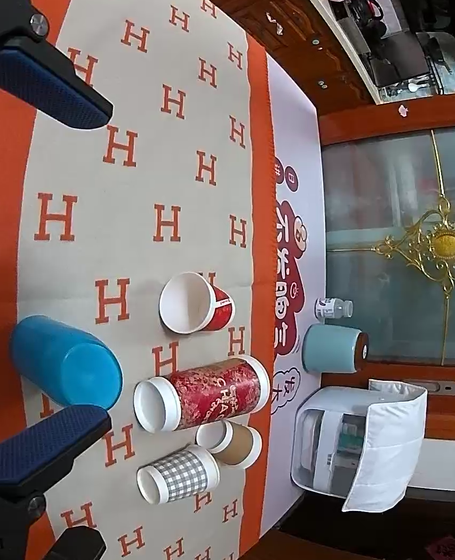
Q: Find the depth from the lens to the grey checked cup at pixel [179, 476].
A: The photo places the grey checked cup at pixel [179, 476] at a depth of 32.6 cm.
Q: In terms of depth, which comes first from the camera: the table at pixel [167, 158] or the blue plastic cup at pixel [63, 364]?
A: Between the table at pixel [167, 158] and the blue plastic cup at pixel [63, 364], the one that comes first in depth is the blue plastic cup.
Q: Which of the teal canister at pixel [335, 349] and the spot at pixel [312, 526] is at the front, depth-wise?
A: Out of the teal canister at pixel [335, 349] and the spot at pixel [312, 526], closest to the camera is the teal canister at pixel [335, 349].
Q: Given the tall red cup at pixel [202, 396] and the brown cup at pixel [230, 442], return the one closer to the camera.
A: Of the tall red cup at pixel [202, 396] and the brown cup at pixel [230, 442], nearest the camera position is the tall red cup.
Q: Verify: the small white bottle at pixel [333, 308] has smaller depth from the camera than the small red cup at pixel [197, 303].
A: No
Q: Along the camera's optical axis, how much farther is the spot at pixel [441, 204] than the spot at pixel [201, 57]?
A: The spot at pixel [441, 204] is farther from the camera than the spot at pixel [201, 57] by 23.3 cm.
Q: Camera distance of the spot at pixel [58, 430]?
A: In this image, the depth of the spot at pixel [58, 430] is roughly 9.0 cm.
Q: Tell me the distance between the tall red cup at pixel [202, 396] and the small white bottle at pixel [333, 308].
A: The distance from the tall red cup at pixel [202, 396] to the small white bottle at pixel [333, 308] is 46.5 cm.
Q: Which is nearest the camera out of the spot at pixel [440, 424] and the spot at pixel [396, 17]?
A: From the camera's viewpoint, the closer of the spot at pixel [440, 424] and the spot at pixel [396, 17] is the spot at pixel [440, 424].
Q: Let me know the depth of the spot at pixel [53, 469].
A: The spot at pixel [53, 469] lies at roughly 7.2 cm from the camera.
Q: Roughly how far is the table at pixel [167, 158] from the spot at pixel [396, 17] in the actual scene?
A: distance from the table at pixel [167, 158] to the spot at pixel [396, 17] is roughly 225.6 cm
